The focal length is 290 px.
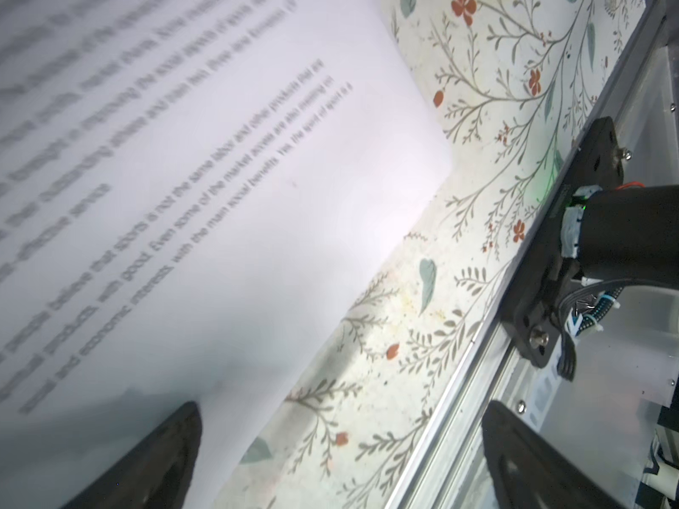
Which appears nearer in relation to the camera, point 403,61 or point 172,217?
point 172,217

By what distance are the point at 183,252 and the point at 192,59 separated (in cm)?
5.6

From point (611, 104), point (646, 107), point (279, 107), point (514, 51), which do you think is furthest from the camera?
point (646, 107)

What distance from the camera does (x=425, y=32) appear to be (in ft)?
0.449

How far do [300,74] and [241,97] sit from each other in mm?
25

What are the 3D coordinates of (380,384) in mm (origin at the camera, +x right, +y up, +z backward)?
(20, -60, -140)

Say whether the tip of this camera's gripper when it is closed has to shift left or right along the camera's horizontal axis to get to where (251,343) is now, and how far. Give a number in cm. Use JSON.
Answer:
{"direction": "left", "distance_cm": 3.2}

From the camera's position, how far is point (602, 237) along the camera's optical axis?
7.50 inches

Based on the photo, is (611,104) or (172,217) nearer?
(172,217)

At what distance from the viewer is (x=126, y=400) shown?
0.285ft

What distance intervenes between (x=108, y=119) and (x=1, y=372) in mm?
68

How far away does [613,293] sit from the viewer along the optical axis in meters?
0.273

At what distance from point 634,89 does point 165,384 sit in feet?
1.453

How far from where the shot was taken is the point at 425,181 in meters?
0.145

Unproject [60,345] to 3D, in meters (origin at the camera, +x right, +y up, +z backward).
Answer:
(-0.077, -0.023, -0.078)

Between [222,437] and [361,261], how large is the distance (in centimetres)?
8.3

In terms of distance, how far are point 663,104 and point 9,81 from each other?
54.3 centimetres

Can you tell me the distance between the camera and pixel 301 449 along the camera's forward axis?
0.120 meters

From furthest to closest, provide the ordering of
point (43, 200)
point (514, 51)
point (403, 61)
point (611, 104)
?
point (611, 104) → point (514, 51) → point (403, 61) → point (43, 200)

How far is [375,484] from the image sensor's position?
14.4cm

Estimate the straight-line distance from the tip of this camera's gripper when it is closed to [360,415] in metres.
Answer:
0.047

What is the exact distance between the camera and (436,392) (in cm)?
16.3

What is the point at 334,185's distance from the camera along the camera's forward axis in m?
0.118

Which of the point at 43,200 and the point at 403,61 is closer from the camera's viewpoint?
the point at 43,200

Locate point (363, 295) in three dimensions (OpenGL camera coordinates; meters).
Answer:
(0.011, -0.018, -0.131)

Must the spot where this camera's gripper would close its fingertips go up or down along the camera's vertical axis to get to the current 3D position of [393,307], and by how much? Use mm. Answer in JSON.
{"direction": "up", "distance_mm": 27}

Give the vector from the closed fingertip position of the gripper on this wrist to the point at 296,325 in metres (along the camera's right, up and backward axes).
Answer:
(-0.017, 0.025, -0.020)
